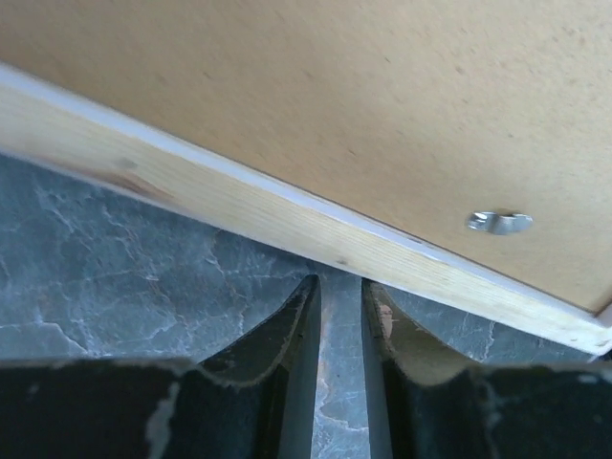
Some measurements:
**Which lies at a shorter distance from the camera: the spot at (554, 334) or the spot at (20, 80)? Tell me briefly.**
The spot at (20, 80).

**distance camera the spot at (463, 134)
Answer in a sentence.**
It's 12.4 cm away.

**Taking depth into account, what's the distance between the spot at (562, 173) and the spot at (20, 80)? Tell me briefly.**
About 15.8 cm apart.

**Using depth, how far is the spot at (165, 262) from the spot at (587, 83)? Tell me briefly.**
Just about 14.4 cm.

